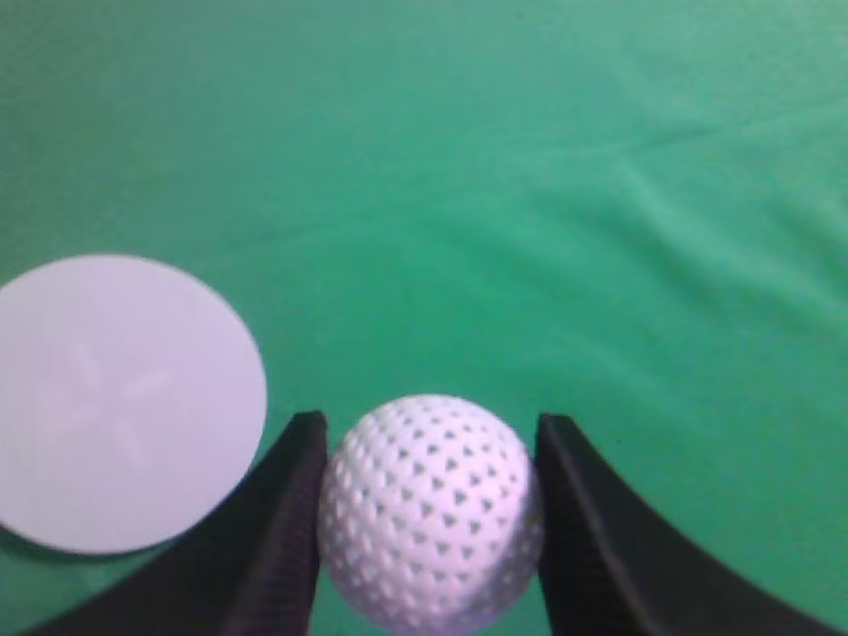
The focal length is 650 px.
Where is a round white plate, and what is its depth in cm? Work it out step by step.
Position in the image: (134, 398)
Edges: (133, 257), (133, 549)
Span in the image = 549 - 257 = 292 px
Physical span ≈ 11.4 cm
Distance from the camera = focal length * physical span / span in the image = 650 * 11.4 / 292 = 25.4 cm
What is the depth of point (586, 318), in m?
0.268
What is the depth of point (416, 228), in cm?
26.8
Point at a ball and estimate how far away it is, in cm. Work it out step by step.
Position in the image: (431, 530)
Edges: (318, 515), (542, 515)
Span in the image = 542 - 318 = 224 px
Physical span ≈ 3.5 cm
Distance from the camera = focal length * physical span / span in the image = 650 * 3.5 / 224 = 10.2 cm
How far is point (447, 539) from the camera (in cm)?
9.5
